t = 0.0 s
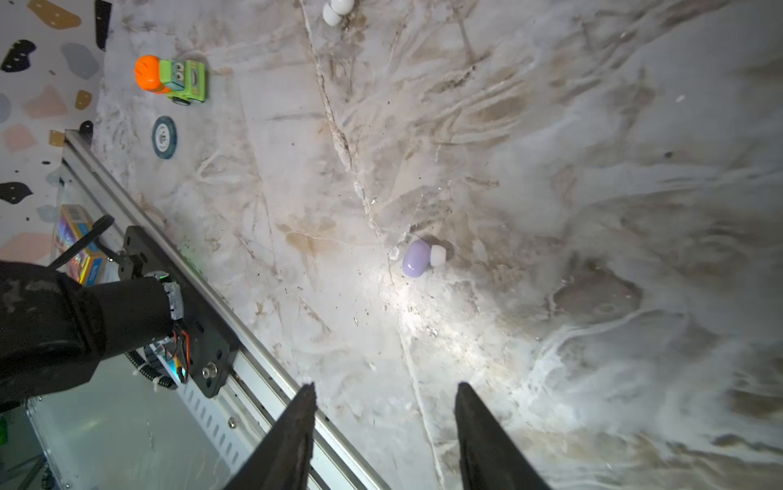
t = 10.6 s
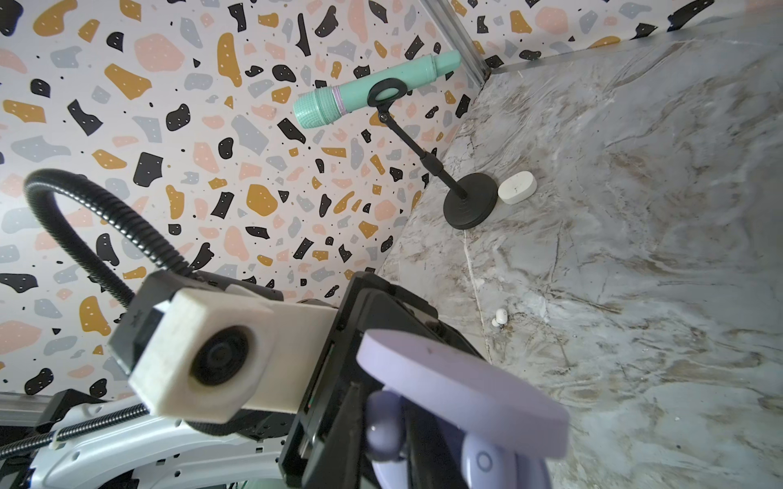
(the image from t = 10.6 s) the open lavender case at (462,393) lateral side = right
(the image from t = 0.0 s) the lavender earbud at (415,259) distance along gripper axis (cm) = 7.8
